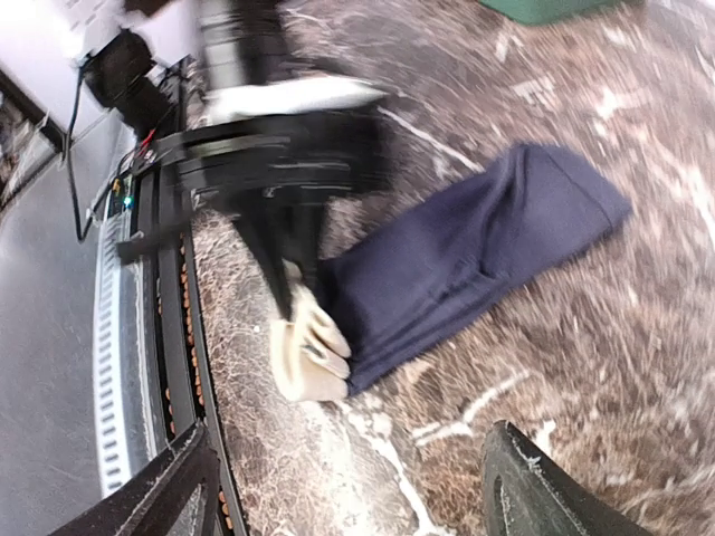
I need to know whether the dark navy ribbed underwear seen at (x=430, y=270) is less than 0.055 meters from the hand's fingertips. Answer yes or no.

No.

